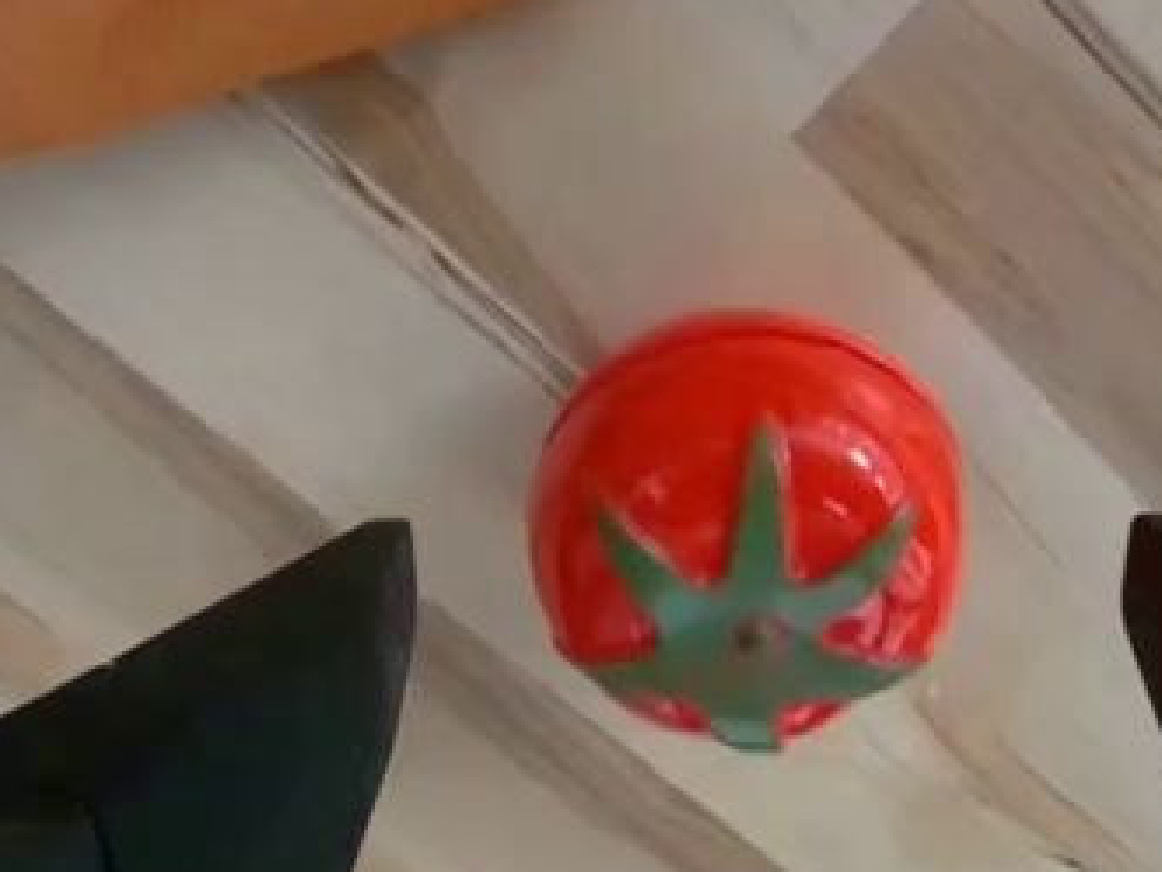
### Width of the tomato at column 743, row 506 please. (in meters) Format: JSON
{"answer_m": 0.049}

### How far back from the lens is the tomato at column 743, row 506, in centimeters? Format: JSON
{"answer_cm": 12.1}

